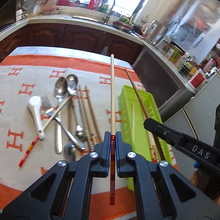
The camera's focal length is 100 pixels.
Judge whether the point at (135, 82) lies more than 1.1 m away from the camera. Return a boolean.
False
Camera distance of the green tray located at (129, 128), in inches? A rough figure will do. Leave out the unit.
9
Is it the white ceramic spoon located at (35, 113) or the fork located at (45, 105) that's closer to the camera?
white ceramic spoon
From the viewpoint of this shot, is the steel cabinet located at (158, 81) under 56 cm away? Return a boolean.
False
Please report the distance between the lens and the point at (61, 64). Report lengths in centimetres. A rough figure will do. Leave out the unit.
34
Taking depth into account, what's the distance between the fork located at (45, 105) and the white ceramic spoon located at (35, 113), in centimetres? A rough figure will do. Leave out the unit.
5
